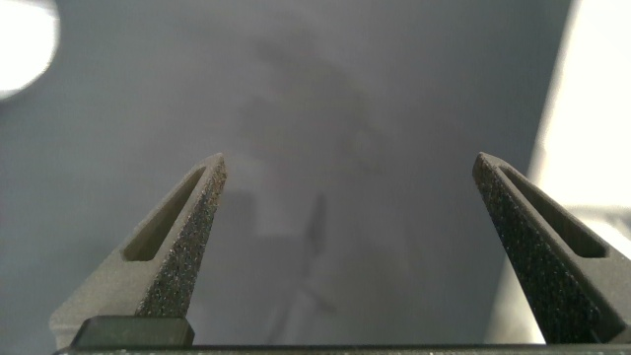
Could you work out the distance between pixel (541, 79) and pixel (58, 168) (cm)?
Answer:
54.7 cm
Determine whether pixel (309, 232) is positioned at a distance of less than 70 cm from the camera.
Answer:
Yes
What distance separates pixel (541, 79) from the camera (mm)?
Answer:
417 mm
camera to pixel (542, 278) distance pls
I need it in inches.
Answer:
3.3 in
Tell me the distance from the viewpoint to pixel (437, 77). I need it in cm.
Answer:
37.2 cm
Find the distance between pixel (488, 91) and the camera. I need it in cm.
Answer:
39.2 cm
